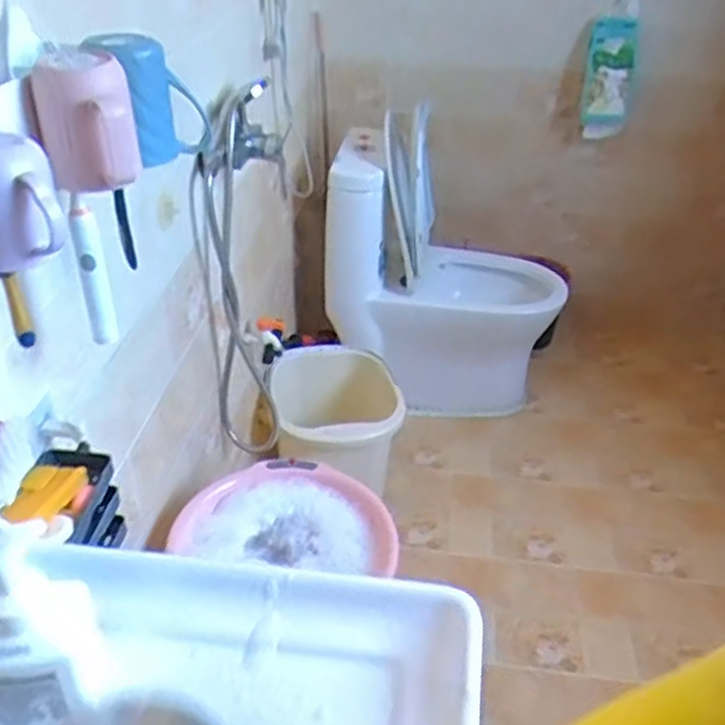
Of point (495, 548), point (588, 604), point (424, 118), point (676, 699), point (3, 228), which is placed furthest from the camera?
point (424, 118)

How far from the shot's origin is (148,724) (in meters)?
0.44

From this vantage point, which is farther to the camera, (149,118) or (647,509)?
(647,509)

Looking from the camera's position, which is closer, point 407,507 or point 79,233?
point 79,233

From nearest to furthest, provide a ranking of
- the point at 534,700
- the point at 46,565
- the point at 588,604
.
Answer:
the point at 46,565 < the point at 534,700 < the point at 588,604

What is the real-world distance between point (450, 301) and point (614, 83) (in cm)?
75.1

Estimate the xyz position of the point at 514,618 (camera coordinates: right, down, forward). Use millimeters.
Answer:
(315, 529, 1580)

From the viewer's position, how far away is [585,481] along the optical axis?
1915 millimetres

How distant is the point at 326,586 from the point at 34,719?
0.24 metres

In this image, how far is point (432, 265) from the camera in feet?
6.64

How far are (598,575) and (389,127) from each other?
1203mm

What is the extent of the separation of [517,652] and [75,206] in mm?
1267

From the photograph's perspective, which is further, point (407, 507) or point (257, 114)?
point (407, 507)

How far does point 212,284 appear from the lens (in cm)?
129.2

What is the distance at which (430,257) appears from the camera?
6.686 feet

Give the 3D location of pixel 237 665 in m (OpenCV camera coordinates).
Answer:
(-0.106, 0.257, 0.647)

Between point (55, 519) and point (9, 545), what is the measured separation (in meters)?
0.21

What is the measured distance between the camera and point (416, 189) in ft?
6.41

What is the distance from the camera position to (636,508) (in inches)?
70.08

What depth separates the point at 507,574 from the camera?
5.389 ft

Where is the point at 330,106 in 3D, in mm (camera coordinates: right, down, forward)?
(-96, -771, 2303)

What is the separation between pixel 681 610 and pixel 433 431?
25.54 inches

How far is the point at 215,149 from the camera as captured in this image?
1.22 metres
